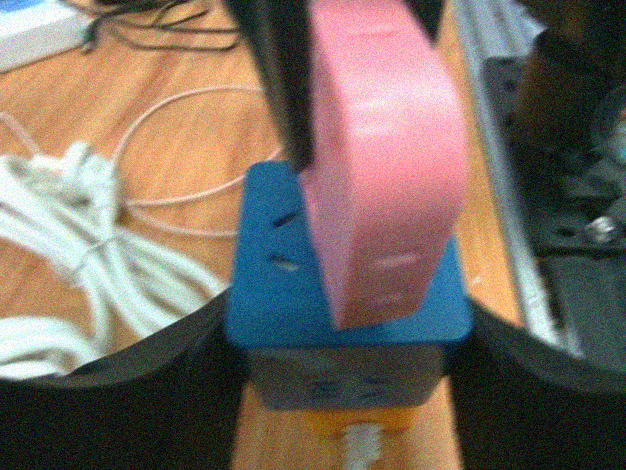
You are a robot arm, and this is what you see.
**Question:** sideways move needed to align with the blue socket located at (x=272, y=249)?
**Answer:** Left: 0.8 inches

